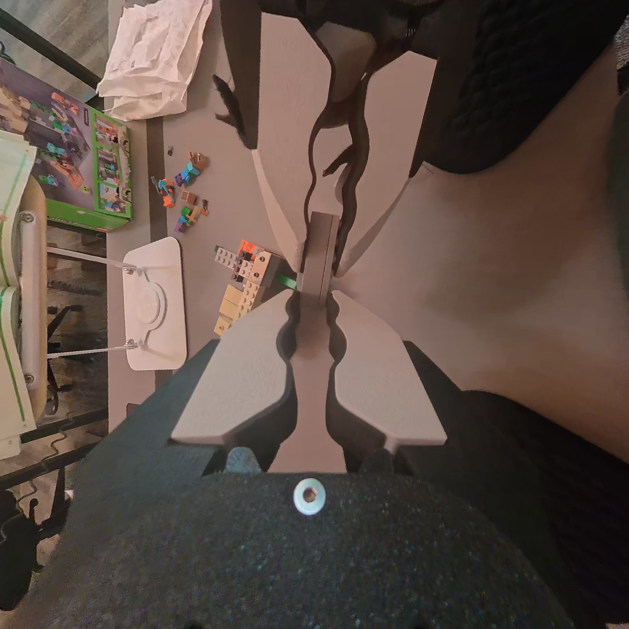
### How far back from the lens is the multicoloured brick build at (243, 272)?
264 mm

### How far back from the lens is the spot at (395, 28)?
97 mm

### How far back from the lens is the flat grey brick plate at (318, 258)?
128 mm

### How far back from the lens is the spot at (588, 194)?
222 mm

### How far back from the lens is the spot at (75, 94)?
2097 mm

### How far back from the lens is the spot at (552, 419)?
230 mm

